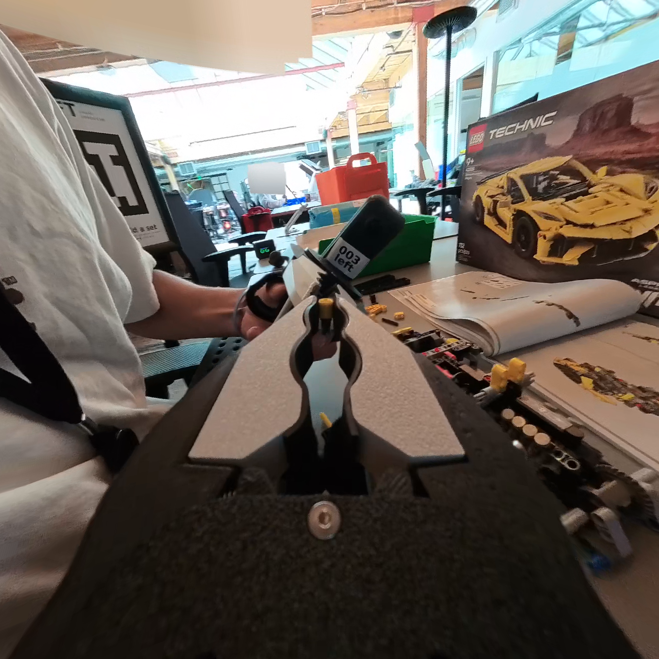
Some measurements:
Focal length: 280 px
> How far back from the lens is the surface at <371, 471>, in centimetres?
around 7.4 cm
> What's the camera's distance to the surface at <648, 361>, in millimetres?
around 264 mm
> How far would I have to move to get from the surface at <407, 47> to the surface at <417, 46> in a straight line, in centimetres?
around 116.1 cm
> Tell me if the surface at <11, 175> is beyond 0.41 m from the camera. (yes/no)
no
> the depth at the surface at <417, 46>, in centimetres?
around 417.5 cm
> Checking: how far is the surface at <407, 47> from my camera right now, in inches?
around 196.7 in
